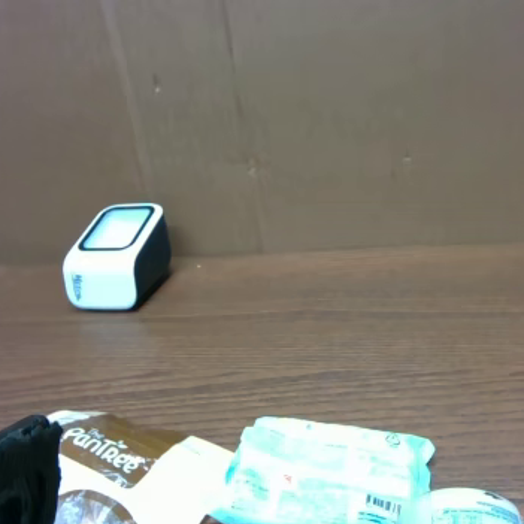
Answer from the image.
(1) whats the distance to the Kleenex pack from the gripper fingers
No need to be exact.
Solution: approximately 207 millimeters
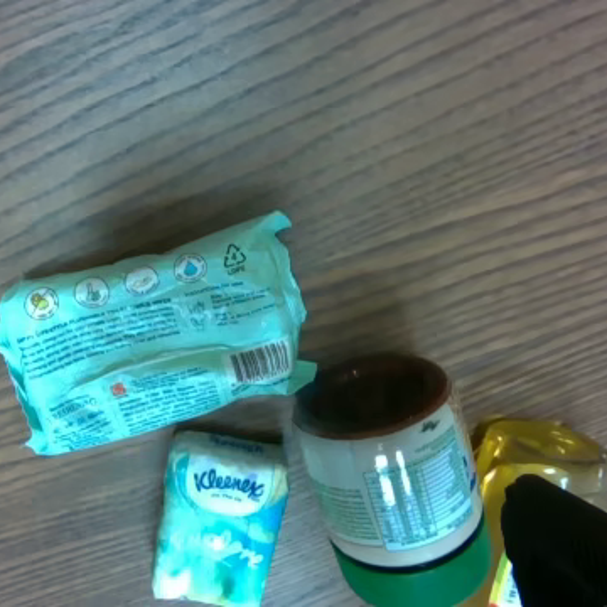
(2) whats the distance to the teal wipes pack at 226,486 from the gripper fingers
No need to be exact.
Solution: approximately 143 millimeters
